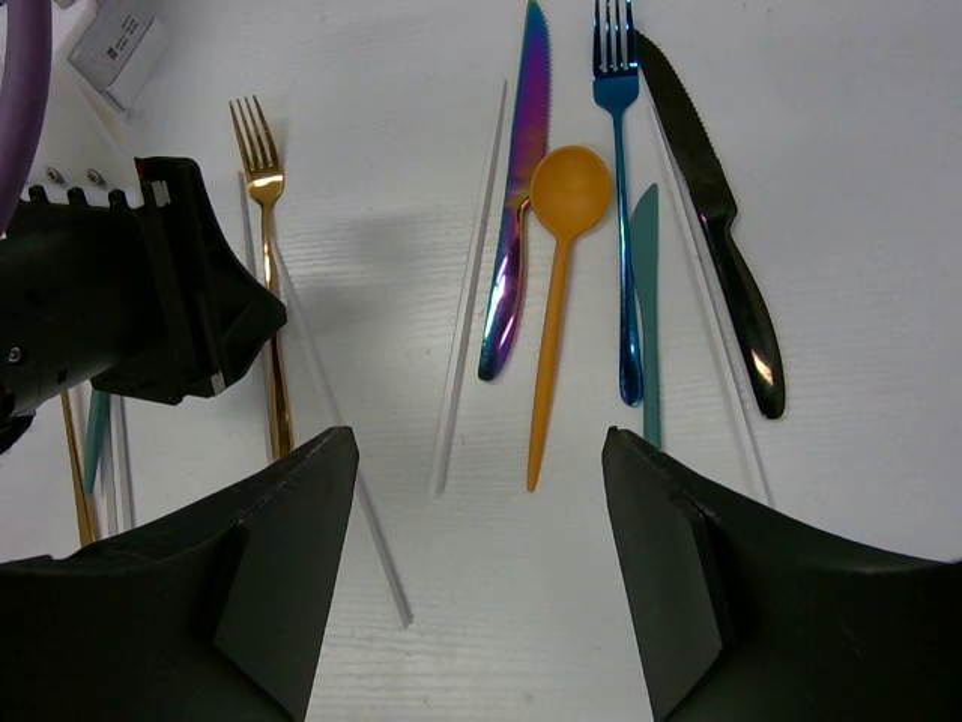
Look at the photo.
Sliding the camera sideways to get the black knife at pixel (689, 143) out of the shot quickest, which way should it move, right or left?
Left.
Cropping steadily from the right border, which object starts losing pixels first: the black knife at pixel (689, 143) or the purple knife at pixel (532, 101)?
The black knife.
